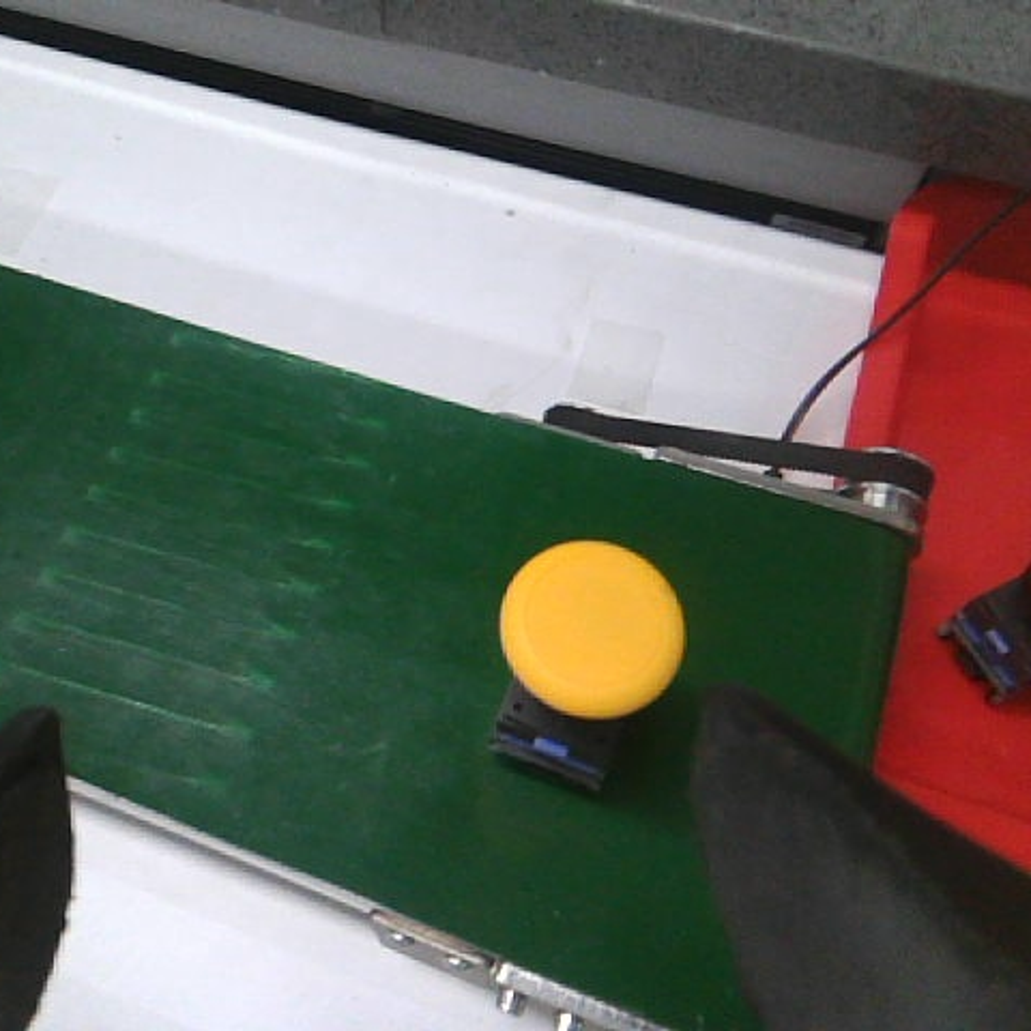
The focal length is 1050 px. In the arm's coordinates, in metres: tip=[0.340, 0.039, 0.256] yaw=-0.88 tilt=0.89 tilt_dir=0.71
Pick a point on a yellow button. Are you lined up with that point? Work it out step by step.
Yellow button: pixel (591, 623)
Going straight down, the gripper lands at: (417, 993)
Error right in the image ~ 0.041 m
Error up in the image ~ 0.061 m
Image right, in the arm's axes = (cos(yaw), sin(yaw)) = (cos(-0.88), sin(-0.88)) = (0.637, -0.771)
Image up, in the arm's axes = (-sin(yaw), cos(yaw)) = (0.771, 0.637)
Move = error right * image right + error up * image up = 0.041 * (0.637, -0.771) + 0.061 * (0.771, 0.637) = (0.073, 0.007) m
Goal = tip + move = (0.340, 0.039) + (0.073, 0.007) = (0.413, 0.046) m
Distance to move = sqrt(0.073**2 + 0.007**2) = 0.073 m
Lined up (within 0.02 m)? 0.073 >= 0.02, so no
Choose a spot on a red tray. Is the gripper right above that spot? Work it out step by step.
Red tray: pixel (965, 385)
Going straight down, the gripper lands at: (417, 993)
Error right in the image ~ 0.211 m
Error up in the image ~ 0.204 m
Image right, in the arm's axes = (cos(yaw), sin(yaw)) = (cos(-0.88), sin(-0.88)) = (0.637, -0.771)
Image up, in the arm's axes = (-sin(yaw), cos(yaw)) = (0.771, 0.637)
Move = error right * image right + error up * image up = 0.211 * (0.637, -0.771) + 0.204 * (0.771, 0.637) = (0.292, -0.033) m
Goal = tip + move = (0.340, 0.039) + (0.292, -0.033) = (0.632, 0.006) m
Distance to move = sqrt(0.292**2 + (-0.033)**2) = 0.294 m
Lined up (within 0.02 m)? 0.294 >= 0.02, so no
